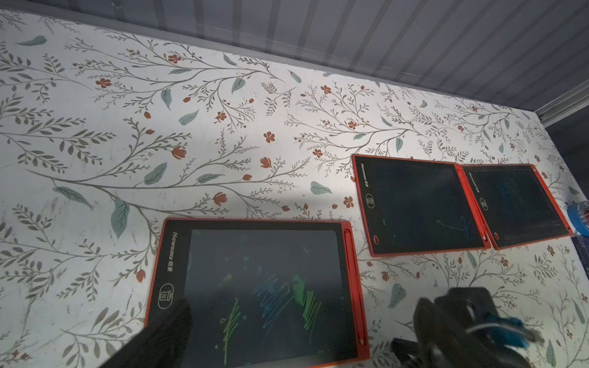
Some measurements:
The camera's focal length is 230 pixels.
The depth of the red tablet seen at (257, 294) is 24.2 cm.
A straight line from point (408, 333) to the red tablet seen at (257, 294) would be 18.6 cm long.
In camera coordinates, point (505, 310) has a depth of 32.0 cm.
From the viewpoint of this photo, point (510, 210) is 39.4 cm away.
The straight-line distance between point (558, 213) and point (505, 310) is 26.7 cm.
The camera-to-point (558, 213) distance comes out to 43.1 cm.
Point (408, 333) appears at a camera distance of 27.2 cm.
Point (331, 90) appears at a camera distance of 39.1 cm.
